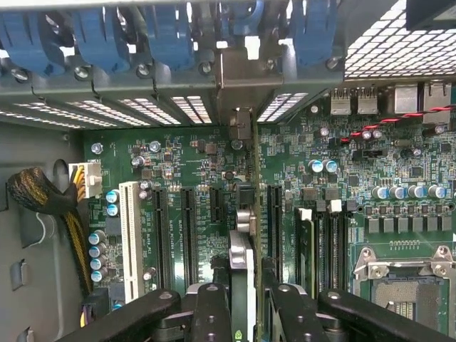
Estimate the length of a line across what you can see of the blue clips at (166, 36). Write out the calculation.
Real size ≈ 1.1 cm
Edges: (149, 39), (189, 34)
Size in the image = √((189 - 149)² + (39 - 34)²) = 40 px
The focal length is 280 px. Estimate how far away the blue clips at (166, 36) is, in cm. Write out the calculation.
Depth = focal length · real size / size in the image = 280 · 1.1 / 40 = 7.7 cm
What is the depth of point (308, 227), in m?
0.179
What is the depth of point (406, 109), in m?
0.171
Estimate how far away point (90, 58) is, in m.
0.081
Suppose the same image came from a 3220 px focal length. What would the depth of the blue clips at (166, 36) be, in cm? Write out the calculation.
Depth = focal length · real size / size in the image = 3220 · 1.1 / 40 = 88.6 cm
